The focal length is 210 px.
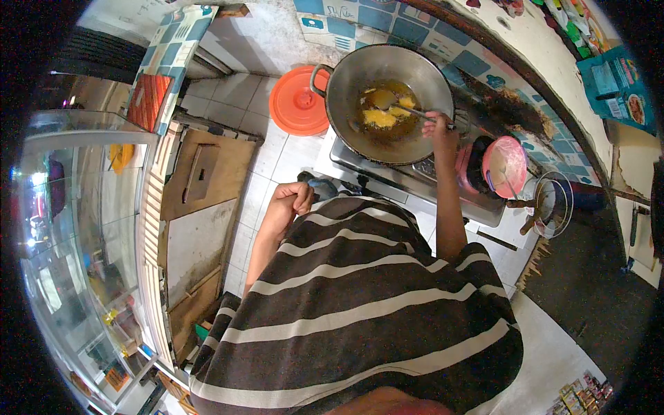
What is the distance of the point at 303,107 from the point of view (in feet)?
3.114

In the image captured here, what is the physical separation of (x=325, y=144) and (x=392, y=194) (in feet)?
1.099

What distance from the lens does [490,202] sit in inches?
26.22

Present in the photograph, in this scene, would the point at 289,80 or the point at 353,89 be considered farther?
the point at 289,80

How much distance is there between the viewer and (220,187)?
38.38 inches

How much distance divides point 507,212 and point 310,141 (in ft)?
4.017

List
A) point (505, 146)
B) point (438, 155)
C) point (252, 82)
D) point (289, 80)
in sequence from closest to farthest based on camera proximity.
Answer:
point (438, 155) < point (505, 146) < point (289, 80) < point (252, 82)

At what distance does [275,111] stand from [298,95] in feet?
0.494

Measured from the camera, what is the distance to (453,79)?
578 millimetres

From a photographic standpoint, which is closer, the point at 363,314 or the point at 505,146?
the point at 363,314

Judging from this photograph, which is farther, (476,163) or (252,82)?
(252,82)

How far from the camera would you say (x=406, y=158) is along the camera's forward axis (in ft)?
2.115

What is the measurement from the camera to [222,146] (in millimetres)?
832

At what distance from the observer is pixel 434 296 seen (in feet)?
0.711

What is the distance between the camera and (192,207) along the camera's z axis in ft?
2.595

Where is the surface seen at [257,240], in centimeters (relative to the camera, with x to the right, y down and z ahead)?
(-15.0, 5.3, 34.7)

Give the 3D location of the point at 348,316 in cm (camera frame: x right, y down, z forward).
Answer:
(0.5, 11.2, 20.4)

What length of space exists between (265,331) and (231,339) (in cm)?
4.8

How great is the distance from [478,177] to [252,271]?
76.7 centimetres

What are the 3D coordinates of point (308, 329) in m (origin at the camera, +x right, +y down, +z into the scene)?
(-0.037, 0.126, 0.196)

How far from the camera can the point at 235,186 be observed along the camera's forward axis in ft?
3.748

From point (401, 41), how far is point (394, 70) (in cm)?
11.7

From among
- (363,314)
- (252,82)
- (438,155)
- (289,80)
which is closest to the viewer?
(363,314)
